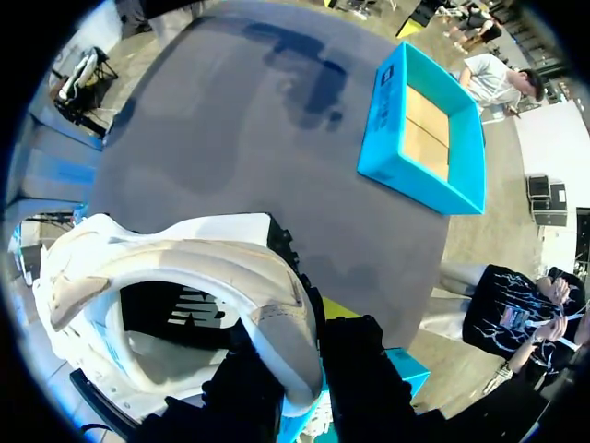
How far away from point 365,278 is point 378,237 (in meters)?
0.094

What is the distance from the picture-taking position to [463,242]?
152.6cm

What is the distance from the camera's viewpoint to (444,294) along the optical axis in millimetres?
882

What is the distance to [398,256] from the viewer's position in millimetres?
422

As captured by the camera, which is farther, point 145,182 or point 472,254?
point 472,254

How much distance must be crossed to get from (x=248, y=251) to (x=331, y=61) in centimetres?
53.5

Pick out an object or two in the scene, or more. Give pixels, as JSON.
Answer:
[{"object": "shoe", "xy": [165, 268]}]

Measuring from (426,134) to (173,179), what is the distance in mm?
634

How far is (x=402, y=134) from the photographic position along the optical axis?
254mm

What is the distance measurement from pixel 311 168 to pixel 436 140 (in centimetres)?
40.1

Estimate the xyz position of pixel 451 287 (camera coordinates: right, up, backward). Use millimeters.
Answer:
(761, -321, -790)

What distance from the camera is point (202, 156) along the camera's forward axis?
1.054ft

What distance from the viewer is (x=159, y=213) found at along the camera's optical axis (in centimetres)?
30.5

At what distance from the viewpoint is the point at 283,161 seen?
357 millimetres

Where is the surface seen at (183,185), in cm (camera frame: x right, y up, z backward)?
(-24.0, 7.9, -31.5)

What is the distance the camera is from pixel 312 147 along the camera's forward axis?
36.8cm

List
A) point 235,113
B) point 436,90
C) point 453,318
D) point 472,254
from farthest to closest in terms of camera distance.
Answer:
1. point 472,254
2. point 453,318
3. point 436,90
4. point 235,113

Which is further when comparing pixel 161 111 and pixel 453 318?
pixel 453 318
